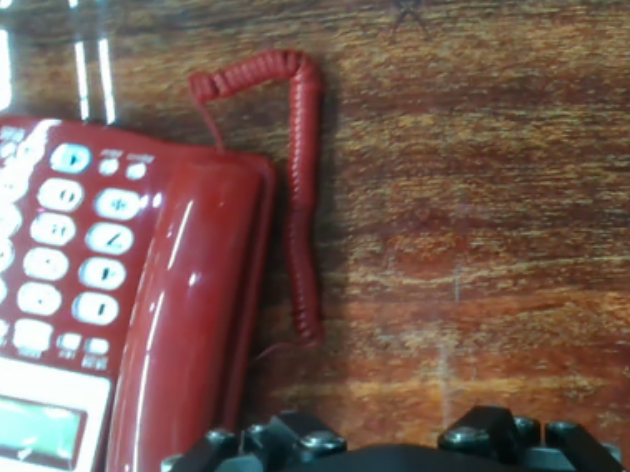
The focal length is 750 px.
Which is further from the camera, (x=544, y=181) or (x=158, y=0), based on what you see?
(x=158, y=0)

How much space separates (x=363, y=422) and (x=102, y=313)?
0.156 metres

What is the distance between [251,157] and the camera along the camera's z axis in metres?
0.408

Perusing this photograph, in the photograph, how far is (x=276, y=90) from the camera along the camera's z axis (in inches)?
16.59

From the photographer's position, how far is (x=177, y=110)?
432 millimetres

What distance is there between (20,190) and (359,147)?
0.592ft

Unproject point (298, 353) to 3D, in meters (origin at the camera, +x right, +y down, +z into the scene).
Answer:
(-0.009, 0.067, 0.438)

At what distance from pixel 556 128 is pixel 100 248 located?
25.0cm

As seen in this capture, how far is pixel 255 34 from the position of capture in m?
0.419

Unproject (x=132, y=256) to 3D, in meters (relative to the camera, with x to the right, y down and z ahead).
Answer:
(-0.095, 0.011, 0.409)

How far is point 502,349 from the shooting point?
16.33 inches

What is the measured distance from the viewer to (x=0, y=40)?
44.7 cm

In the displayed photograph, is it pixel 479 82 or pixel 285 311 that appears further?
pixel 285 311

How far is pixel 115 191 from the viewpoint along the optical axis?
411 millimetres

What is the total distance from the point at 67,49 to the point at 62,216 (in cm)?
9.9

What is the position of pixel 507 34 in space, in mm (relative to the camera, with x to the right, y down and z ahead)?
(103, -109, 392)

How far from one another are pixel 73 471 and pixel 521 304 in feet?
0.820

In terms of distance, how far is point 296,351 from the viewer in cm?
43.8

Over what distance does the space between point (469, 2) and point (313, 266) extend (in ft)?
0.552

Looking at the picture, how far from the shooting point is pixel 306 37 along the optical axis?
414 millimetres
